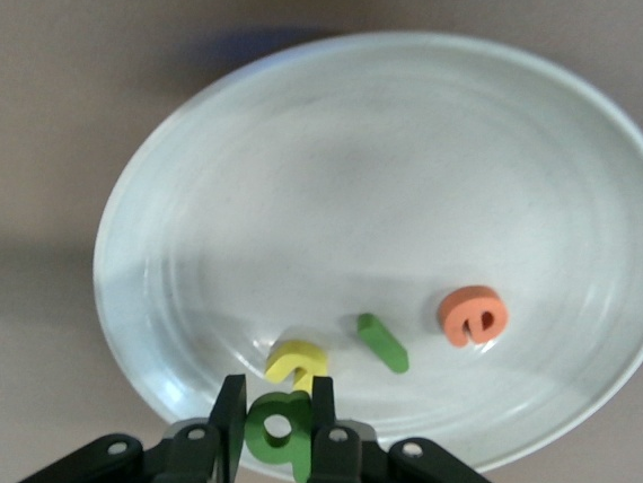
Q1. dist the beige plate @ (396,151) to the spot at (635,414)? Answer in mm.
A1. Around 182 mm.

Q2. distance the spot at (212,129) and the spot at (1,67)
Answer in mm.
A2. I get 75 mm.

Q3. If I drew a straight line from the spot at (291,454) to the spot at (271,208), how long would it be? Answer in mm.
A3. 84 mm

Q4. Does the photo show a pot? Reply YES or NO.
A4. NO

